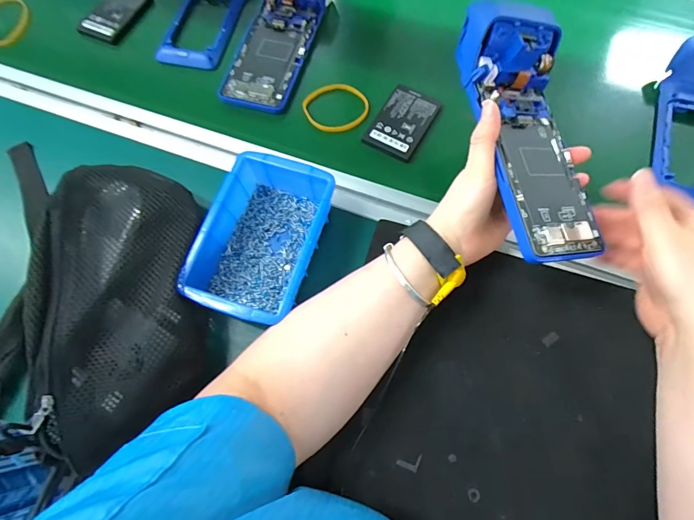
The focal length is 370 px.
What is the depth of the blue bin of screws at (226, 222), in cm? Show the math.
Opposite edges: (287, 158), (227, 314)
Physical size ≈ 15.8 cm
Size in pixels = √((287 - 227)² + (314 - 158)²) = 167 px
Distance from the camera = focal length × physical size / size in pixels = 370 × 15.8 / 167 = 35.0 cm
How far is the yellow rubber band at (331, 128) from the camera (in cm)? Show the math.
Opposite edges: (302, 108), (369, 108)
Physical size ≈ 8.0 cm
Size in pixels = 369 - 302 = 67 px
Distance from the camera = focal length × physical size / size in pixels = 370 × 8.0 / 67 = 44.2 cm
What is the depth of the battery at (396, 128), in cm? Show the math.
Opposite edges: (419, 92), (384, 152)
Physical size ≈ 7.9 cm
Size in pixels = √((419 - 384)² + (152 - 92)²) = 69 px
Distance from the camera = focal length × physical size / size in pixels = 370 × 7.9 / 69 = 42.4 cm
